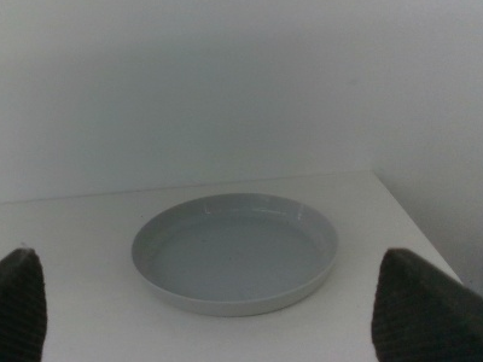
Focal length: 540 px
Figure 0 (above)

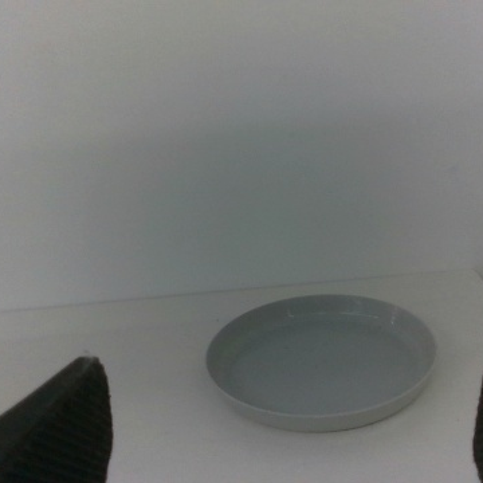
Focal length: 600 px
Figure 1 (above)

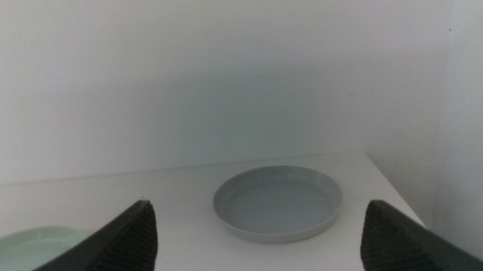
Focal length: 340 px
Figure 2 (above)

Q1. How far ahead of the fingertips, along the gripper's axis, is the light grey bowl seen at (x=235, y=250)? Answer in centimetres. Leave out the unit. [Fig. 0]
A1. 34.7

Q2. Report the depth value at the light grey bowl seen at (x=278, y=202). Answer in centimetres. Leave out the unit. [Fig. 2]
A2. 50.7

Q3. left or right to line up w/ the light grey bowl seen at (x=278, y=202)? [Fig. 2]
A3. right

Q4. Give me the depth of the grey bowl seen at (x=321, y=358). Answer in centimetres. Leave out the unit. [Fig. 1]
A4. 51.0

